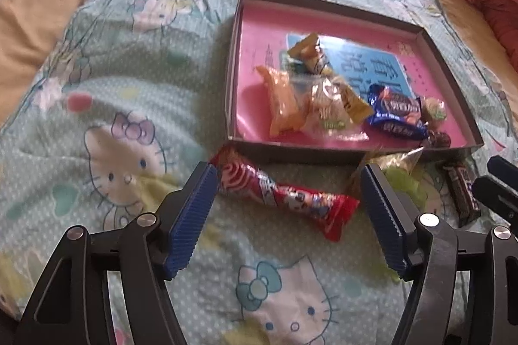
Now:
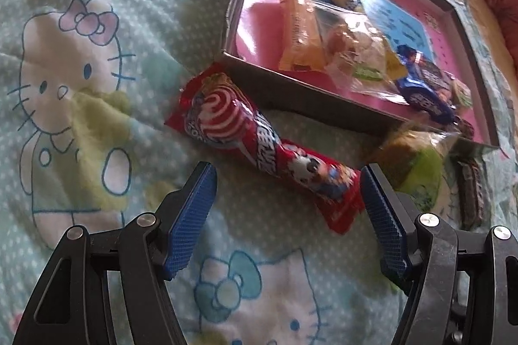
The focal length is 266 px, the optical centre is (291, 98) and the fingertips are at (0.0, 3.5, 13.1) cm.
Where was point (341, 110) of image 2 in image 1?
[320, 155]
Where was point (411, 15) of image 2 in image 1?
[382, 51]
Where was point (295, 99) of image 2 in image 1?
[286, 154]
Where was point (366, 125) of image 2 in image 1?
[346, 159]
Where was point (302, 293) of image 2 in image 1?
[313, 287]
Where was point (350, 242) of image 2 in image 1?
[348, 247]
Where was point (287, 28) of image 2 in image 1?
[271, 103]
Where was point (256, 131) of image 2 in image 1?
[258, 182]
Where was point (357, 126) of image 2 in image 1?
[340, 162]
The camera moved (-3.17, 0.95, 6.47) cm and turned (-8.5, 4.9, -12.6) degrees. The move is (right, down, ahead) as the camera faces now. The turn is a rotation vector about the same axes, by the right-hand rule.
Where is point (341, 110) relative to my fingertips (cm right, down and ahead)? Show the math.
Same point in image 1: (320, 155)
Lens distortion: small
Without the rotation = (320, 155) rotated by (8.5, -4.9, 12.6) degrees = (288, 117)
Parallax in x = 288 - 341 = -53 px
Pixels from centre = 288 - 291 = -3 px
Depth = (focal length × move right - pixels from centre × move ahead) / parallax = (266 × (-3.17) - (-3) × 6.47) / (-53) = (-843.22 - (-19.41)) / (-53) = -823.81 / (-53) = 15.5 cm
Right of the camera = (x - centre x) × depth / focal length = (341 - 291) × 15.5 / 266 = 2.9 cm
Down from the camera = (y - centre y) × depth / focal length = (110 - 98) × 15.5 / 266 = 0.7 cm
Offset = (right, down, depth) - fingertips = (2.9, 0.7, 15.5) - (0.0, 3.5, 13.1) = (2.9, -2.8, 2.4) cm
Between the fingers? no
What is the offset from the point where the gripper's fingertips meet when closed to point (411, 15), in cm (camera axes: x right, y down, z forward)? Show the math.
Same point in image 1: (382, 51)
Lens distortion: too large to triangulate
Estimated depth ≈ 29.8 cm
Right of the camera ≈ 15.1 cm
Down from the camera ≈ -10.4 cm
Offset = (right, down, depth) - fingertips = (15.1, -10.4, 29.8) - (0.0, 3.5, 13.1) = (15.1, -13.9, 16.7) cm
Between the fingers? no
